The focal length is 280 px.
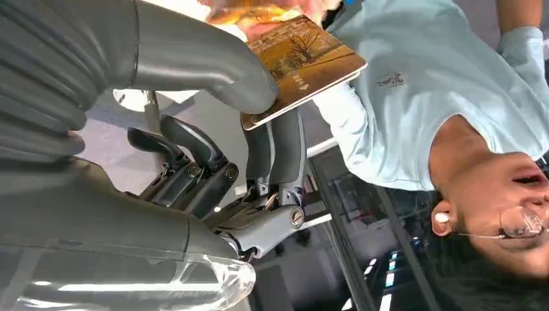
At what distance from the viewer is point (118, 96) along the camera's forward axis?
1.540 meters

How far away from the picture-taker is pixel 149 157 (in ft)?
7.612

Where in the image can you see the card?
[304,65]
